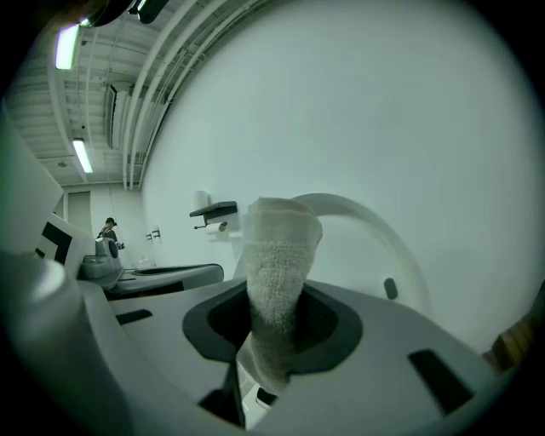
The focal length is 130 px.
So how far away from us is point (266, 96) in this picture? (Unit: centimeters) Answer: About 41.5 cm.
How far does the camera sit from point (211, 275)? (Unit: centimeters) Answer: About 12.8 cm.
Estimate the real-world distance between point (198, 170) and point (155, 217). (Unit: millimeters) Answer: About 1577 mm.
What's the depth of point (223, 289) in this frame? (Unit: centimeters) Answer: About 7.5 cm.
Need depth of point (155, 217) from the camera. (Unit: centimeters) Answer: About 151.6 cm.
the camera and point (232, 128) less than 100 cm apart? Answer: Yes.
